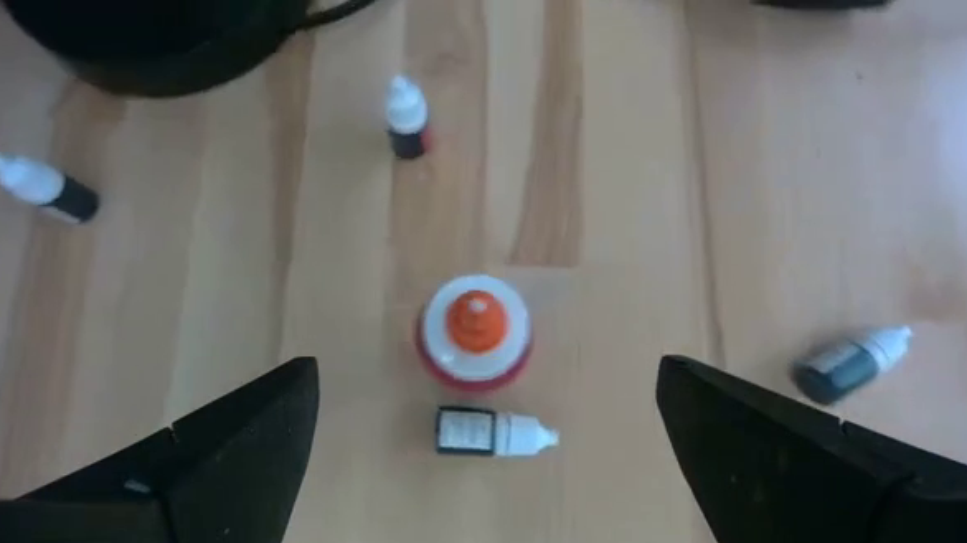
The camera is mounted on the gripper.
How far is the small red-capped food coloring bottle at pixel (408, 106) displaced sideways from the gripper fingers?
Answer: Close to 3 centimeters left.
For this image, determine the depth of the orange cap.
Answer: 13 centimeters, roughly.
With depth held fixed, what translation aligns the gripper with the tiny bottle at pixel (42, 187)?
Answer: Needs 18 centimeters left and 2 centimeters up to point at the tiny bottle at pixel (42, 187).
up or down, tool frame, gripper line to the small red-capped food coloring bottle at pixel (408, 106), how far
Answer: Just 5 centimeters up.
